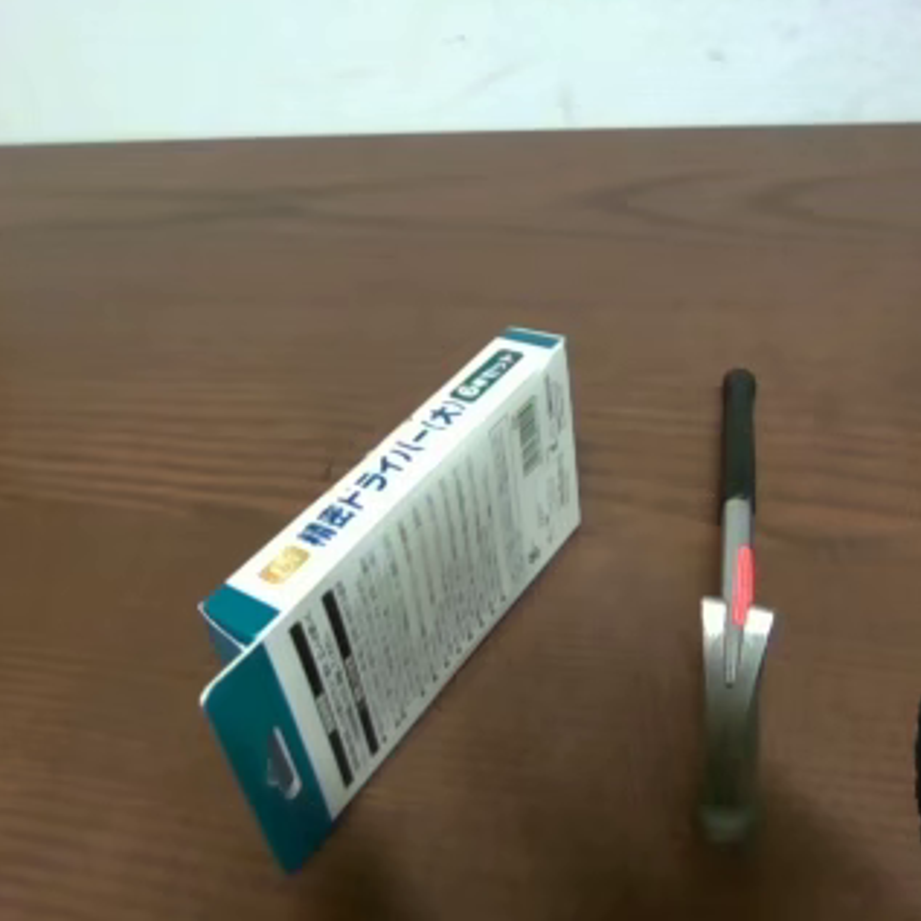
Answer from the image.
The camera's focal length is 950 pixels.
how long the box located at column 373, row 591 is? 146 mm.
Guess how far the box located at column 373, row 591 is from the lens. 236 mm.
